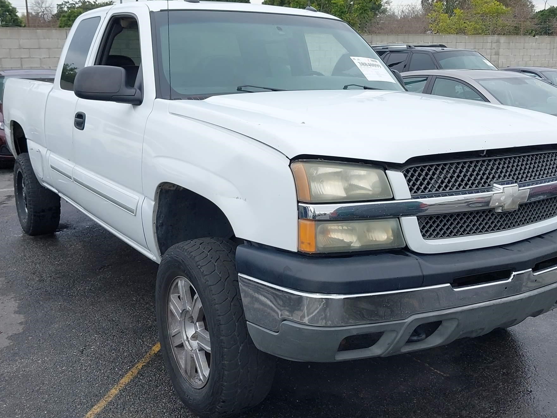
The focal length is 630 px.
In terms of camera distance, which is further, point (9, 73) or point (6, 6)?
point (6, 6)

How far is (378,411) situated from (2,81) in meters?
9.50

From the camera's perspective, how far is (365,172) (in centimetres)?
242

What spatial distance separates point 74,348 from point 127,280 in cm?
122

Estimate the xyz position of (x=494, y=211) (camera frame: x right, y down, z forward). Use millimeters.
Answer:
(910, 12, 2644)

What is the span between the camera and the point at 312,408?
313 centimetres

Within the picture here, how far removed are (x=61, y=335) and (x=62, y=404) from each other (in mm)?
904

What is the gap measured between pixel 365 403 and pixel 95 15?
11.0 feet

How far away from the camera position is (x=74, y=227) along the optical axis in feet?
21.8

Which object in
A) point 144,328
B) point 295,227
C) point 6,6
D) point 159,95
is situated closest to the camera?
point 295,227

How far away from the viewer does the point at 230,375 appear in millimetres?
2655

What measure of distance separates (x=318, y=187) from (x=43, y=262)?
152 inches

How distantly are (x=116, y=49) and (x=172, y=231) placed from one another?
160 cm

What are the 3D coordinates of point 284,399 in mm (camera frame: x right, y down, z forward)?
(30, 966, 3215)

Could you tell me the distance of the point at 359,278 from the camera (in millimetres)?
2295

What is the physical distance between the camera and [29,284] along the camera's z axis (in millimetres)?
4973

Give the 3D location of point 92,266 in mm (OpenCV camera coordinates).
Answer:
(-1583, 488, 5372)

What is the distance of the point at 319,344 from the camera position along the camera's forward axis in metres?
2.38

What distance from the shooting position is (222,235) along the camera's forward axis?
3385 mm

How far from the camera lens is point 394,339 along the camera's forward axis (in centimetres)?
242

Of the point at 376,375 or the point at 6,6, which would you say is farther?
the point at 6,6

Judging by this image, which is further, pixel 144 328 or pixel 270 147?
pixel 144 328

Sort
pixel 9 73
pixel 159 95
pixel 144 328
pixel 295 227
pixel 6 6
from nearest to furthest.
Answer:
1. pixel 295 227
2. pixel 159 95
3. pixel 144 328
4. pixel 9 73
5. pixel 6 6
